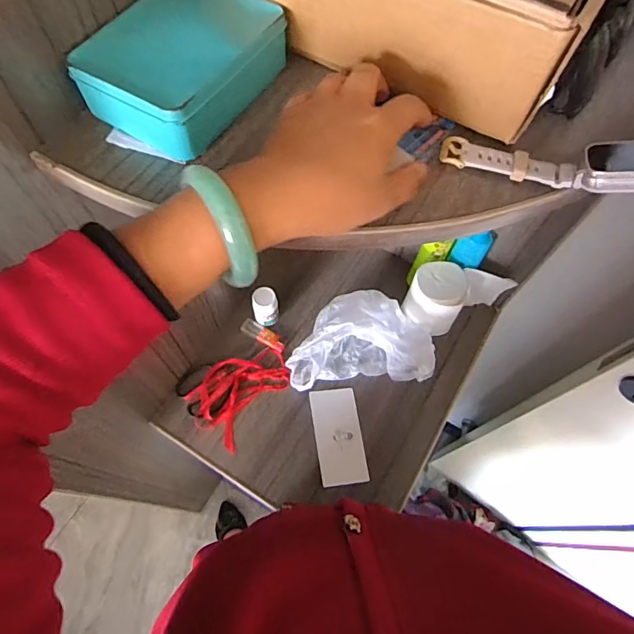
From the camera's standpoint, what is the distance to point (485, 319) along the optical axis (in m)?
0.79

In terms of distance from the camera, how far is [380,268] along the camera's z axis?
31.48 inches

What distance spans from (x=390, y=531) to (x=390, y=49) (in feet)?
1.05

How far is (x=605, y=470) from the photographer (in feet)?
3.11

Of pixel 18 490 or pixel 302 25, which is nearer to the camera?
pixel 18 490

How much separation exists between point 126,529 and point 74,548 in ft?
0.45

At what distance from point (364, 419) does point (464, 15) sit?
550 mm

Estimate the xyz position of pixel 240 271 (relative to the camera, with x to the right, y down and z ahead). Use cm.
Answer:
(-3.9, -2.3, 23.3)

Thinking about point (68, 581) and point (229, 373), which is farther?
point (68, 581)

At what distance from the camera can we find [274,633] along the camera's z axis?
237mm

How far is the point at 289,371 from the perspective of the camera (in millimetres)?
722

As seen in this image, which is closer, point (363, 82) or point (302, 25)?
point (363, 82)

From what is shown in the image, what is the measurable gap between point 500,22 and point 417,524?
0.32 m

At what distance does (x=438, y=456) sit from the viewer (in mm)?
1381

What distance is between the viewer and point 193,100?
0.27 meters

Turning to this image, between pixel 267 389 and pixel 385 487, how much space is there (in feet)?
0.74

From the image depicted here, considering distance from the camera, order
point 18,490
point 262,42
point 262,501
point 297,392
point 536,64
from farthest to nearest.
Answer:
1. point 297,392
2. point 262,501
3. point 262,42
4. point 536,64
5. point 18,490

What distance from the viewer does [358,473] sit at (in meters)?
0.67

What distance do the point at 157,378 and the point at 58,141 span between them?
1.255 ft

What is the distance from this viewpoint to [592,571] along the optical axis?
47.70 inches

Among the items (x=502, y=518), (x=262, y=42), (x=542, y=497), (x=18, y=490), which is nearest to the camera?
(x=18, y=490)

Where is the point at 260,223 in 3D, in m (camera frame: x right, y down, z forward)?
(-0.028, -0.046, 0.226)

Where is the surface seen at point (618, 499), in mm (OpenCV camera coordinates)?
(627, 380, 963)
